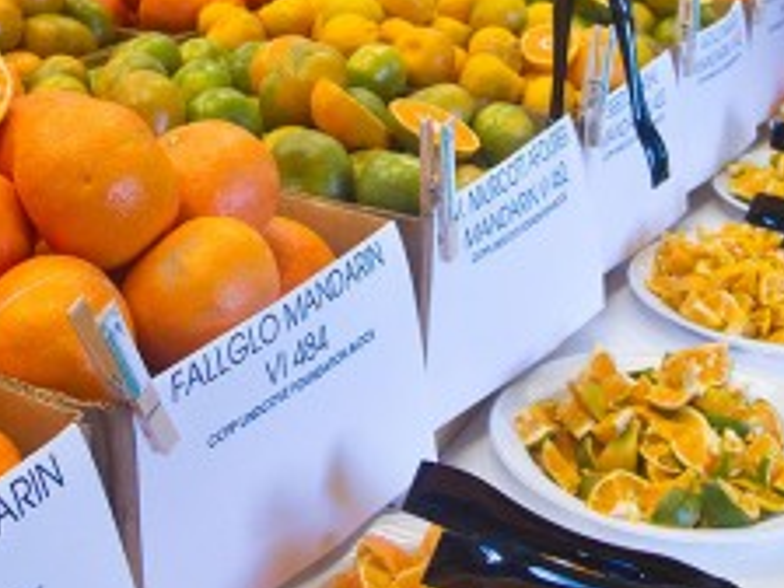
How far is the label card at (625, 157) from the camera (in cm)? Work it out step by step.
Opposite edges: (664, 53), (608, 271)
True size ≈ 22.2 cm
Size in the image = √((664 - 608)² + (271 - 53)²) = 225 px
Focal length ≈ 1430 px
Distance from the camera = focal length · true size / size in the image = 1430 · 22.2 / 225 = 141.1 cm
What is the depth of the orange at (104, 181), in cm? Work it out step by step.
Opposite edges: (102, 99), (103, 269)
True size ≈ 10.1 cm
Size in the image = √((103 - 102)² + (269 - 99)²) = 170 px
Distance from the camera = focal length · true size / size in the image = 1430 · 10.1 / 170 = 85.0 cm
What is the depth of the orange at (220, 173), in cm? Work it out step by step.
Opposite edges: (174, 172), (278, 172)
True size ≈ 6.7 cm
Size in the image = 278 - 174 = 104 px
Distance from the camera = focal length · true size / size in the image = 1430 · 6.7 / 104 = 92.1 cm
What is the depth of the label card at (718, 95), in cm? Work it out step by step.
Opposite edges: (738, 1), (690, 190)
True size ≈ 22.2 cm
Size in the image = √((738 - 690)² + (190 - 1)²) = 195 px
Distance from the camera = focal length · true size / size in the image = 1430 · 22.2 / 195 = 162.8 cm
